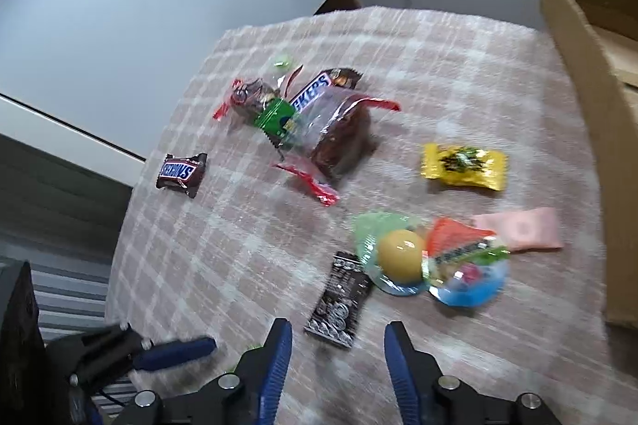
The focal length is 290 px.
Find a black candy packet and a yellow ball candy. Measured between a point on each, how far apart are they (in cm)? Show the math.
Black candy packet: pixel (339, 300), depth ~ 15.5 cm
Yellow ball candy: pixel (400, 252), depth ~ 13.6 cm
Offset in the image plane ~ 3.9 cm
Depth offset = 15.5 - 13.6 = 1.9 cm
Distance = sqrt(offset in the image plane**2 + depth offset**2) = sqrt(3.9**2 + 1.9**2) = 4.3 cm
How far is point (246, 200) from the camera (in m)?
0.21
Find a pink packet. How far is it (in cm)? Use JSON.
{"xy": [522, 226], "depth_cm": 12.3}
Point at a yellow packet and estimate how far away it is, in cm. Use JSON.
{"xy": [464, 167], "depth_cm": 13.5}
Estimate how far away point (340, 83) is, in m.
0.18
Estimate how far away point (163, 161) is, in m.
0.28
